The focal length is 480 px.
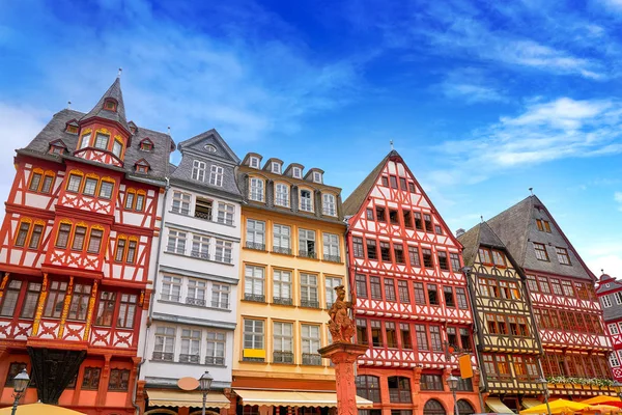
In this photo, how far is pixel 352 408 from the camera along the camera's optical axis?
14.7 meters

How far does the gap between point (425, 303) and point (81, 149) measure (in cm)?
2197

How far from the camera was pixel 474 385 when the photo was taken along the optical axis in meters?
29.8

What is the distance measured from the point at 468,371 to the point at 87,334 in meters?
18.0

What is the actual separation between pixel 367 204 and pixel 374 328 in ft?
27.3

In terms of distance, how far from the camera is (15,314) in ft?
66.7

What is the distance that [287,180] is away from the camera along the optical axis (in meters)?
30.9

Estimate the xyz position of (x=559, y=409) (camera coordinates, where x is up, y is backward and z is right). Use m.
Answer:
(-10.29, -24.44, 12.67)

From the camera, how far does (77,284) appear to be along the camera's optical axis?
21.7 meters

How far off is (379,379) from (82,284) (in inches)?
658

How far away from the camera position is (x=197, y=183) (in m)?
27.3

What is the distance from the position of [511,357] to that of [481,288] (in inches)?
188

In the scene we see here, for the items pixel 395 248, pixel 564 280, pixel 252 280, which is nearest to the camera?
pixel 252 280

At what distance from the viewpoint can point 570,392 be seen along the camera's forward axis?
3256 cm

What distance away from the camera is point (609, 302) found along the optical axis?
145ft

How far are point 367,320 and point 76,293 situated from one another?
52.1 ft

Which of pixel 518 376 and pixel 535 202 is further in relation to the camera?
pixel 535 202

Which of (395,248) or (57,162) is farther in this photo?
(395,248)

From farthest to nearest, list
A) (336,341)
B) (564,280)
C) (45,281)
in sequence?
(564,280) → (45,281) → (336,341)

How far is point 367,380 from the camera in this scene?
27203mm

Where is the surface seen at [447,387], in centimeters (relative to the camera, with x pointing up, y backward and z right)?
(-1085, -2889, 822)

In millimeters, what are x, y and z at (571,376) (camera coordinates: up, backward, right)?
(-11837, -33656, 18321)

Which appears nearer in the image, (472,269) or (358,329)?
(358,329)
